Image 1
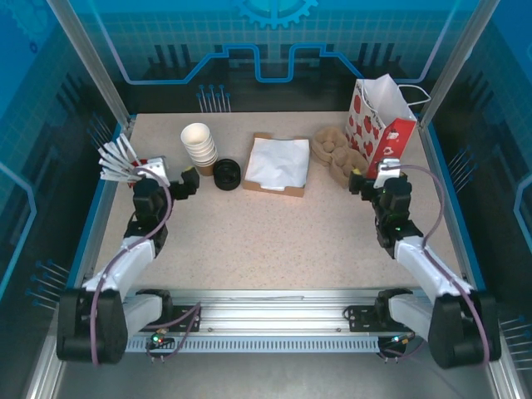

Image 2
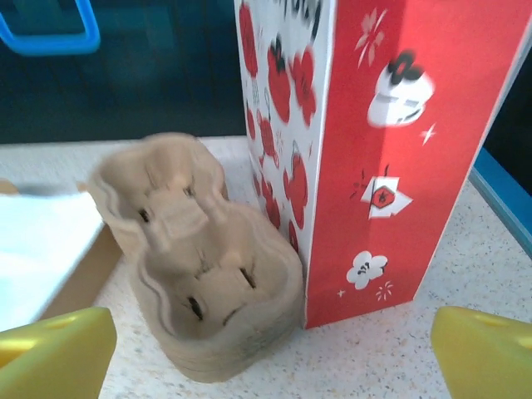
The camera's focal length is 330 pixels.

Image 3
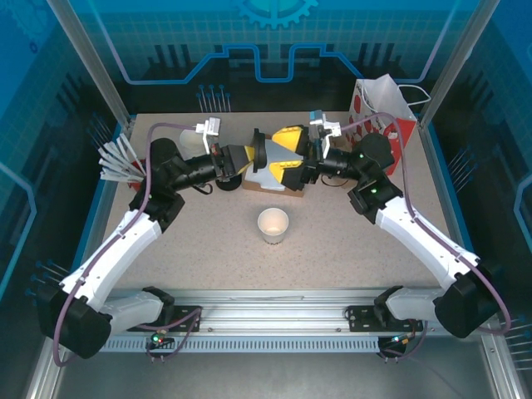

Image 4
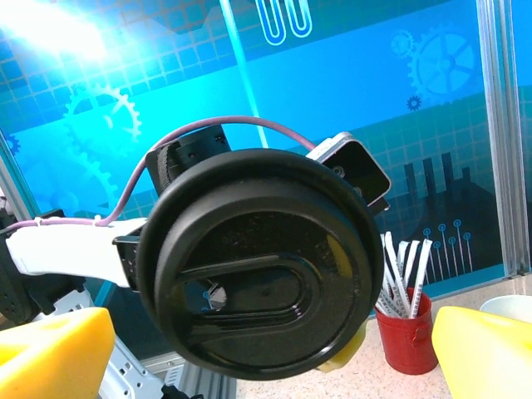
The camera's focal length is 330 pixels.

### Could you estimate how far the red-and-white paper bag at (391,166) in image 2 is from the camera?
7.2 inches

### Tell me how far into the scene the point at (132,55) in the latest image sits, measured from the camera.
25.5 inches

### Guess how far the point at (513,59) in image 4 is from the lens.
25.2 inches

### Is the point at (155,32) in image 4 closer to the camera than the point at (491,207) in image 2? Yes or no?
no

